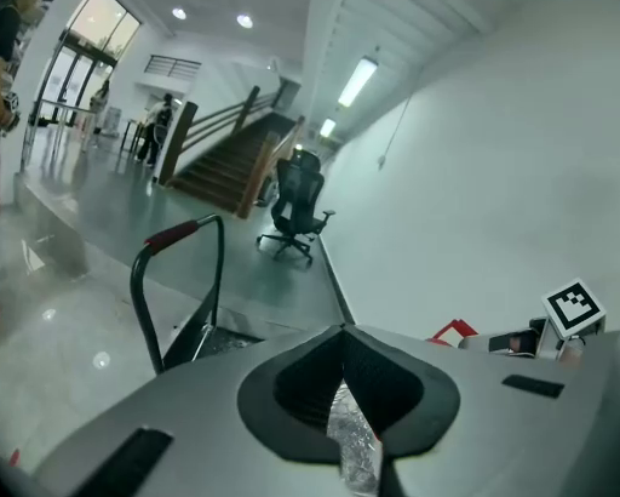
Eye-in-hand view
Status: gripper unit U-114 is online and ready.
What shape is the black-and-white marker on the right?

The marker is square.

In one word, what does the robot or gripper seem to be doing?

Grasping

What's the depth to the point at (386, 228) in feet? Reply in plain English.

Roughly 4 ft.

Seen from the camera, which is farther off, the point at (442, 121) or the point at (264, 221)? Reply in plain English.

My answer is the point at (264, 221).

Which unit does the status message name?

Unit U-114

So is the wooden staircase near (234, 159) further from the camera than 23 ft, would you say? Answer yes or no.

No.

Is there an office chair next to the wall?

Yes, a black office chair stands by the wall.

